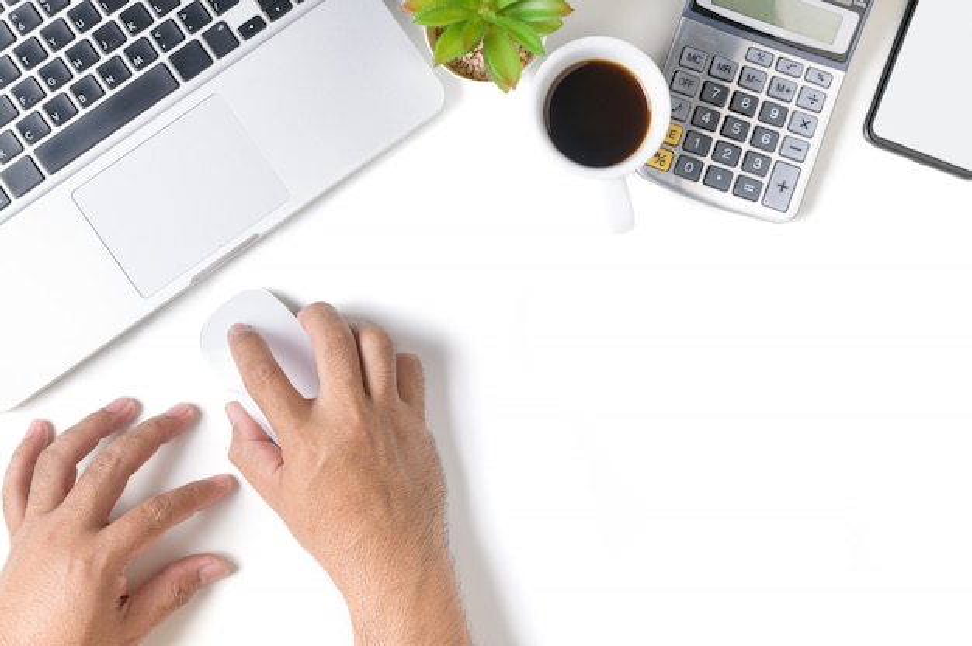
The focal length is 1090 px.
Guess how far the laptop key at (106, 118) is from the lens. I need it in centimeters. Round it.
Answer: ~63 cm
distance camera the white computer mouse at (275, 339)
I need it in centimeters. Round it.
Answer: ~67 cm
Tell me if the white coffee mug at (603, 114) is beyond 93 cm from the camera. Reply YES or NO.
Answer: NO
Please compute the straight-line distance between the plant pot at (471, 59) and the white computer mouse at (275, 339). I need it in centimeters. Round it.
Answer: ~21 cm
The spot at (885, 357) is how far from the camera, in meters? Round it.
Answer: ~0.70 m
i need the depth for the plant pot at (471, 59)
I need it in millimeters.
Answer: ~640 mm
